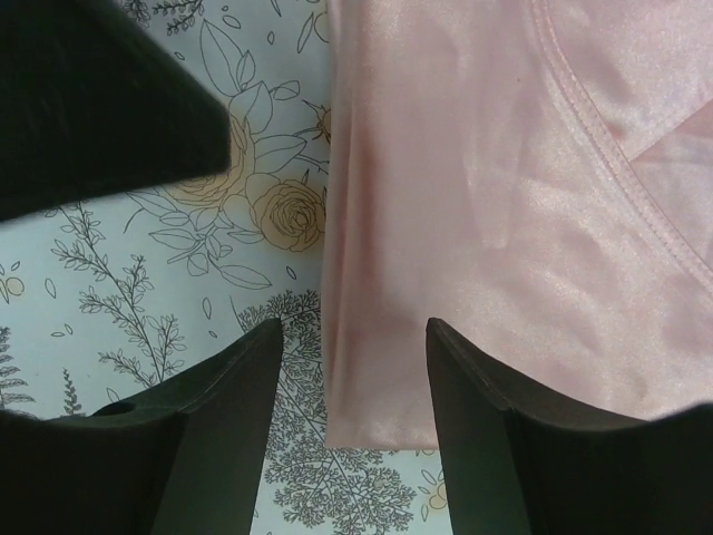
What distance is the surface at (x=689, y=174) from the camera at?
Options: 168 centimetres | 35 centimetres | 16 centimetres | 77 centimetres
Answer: 16 centimetres
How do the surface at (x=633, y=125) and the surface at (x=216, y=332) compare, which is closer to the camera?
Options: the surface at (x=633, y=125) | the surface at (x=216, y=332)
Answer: the surface at (x=633, y=125)
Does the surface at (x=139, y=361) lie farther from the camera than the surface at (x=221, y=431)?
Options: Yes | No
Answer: Yes
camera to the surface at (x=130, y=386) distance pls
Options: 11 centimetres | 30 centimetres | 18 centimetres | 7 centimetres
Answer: 18 centimetres
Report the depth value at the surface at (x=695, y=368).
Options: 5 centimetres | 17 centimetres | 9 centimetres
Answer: 17 centimetres
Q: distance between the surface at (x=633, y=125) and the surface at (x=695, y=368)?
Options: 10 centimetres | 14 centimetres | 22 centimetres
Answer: 10 centimetres
